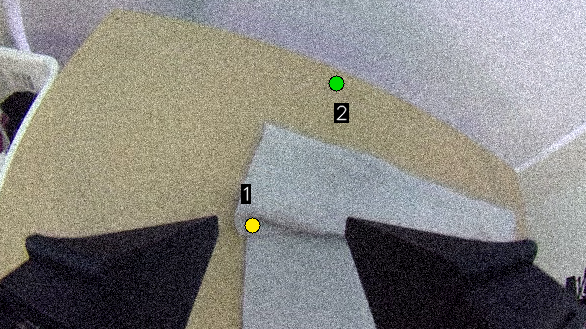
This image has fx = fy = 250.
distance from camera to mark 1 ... 26.1 cm
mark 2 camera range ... 40.9 cm
